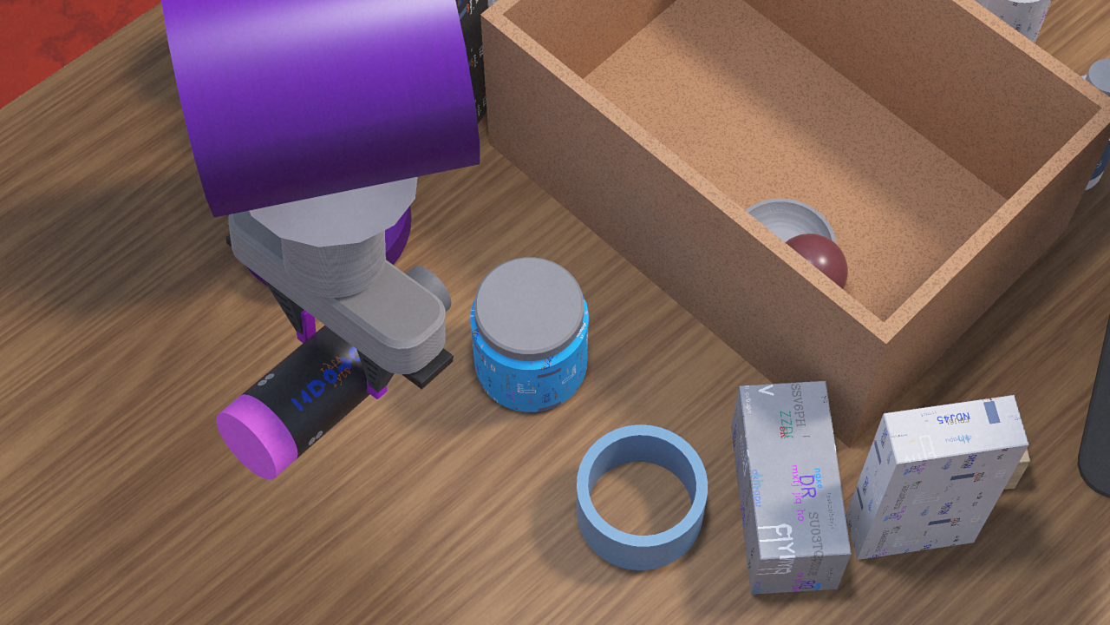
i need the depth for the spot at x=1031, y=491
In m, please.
1.31 metres.
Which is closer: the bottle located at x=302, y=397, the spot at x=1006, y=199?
The bottle located at x=302, y=397.
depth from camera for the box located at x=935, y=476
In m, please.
1.16 metres.
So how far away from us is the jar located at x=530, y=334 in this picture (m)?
1.26 metres.
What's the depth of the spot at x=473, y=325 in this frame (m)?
1.29 metres.
